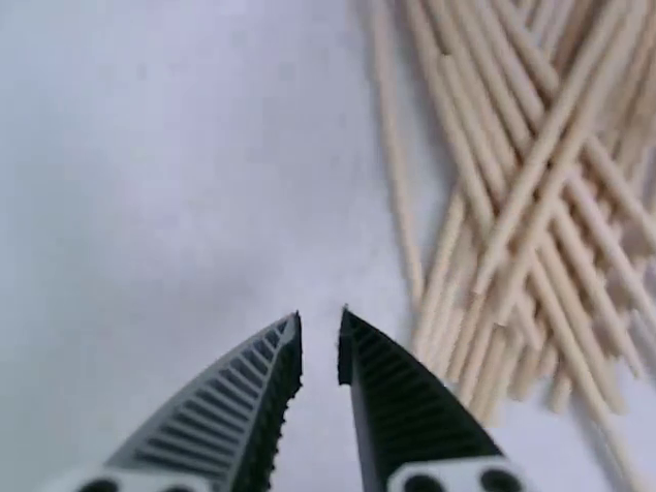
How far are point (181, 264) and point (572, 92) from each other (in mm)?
166

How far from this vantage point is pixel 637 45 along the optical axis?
15.9 centimetres

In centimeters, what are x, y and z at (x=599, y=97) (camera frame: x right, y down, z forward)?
(9.5, -5.2, 16.4)

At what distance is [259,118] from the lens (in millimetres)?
186

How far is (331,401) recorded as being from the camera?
19.9cm

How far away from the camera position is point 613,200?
17.0 cm

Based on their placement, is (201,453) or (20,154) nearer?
(201,453)

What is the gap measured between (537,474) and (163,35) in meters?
0.232

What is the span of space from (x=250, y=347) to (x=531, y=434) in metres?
0.133

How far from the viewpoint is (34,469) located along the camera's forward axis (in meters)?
0.231

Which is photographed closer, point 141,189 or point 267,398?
point 267,398

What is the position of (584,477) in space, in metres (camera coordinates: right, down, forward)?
(0.103, 0.092, 0.186)

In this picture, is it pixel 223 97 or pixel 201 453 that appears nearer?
pixel 201 453

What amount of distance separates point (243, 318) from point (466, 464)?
13.8 centimetres

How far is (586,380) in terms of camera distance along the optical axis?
0.175 meters

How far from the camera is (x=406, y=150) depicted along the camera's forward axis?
7.04 inches

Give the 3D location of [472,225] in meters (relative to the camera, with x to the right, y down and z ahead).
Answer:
(0.056, -0.008, 0.179)

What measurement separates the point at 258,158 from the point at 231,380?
107 mm

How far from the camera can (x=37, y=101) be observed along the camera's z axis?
0.201 metres

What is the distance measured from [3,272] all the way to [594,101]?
25.6cm

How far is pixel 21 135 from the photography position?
205mm
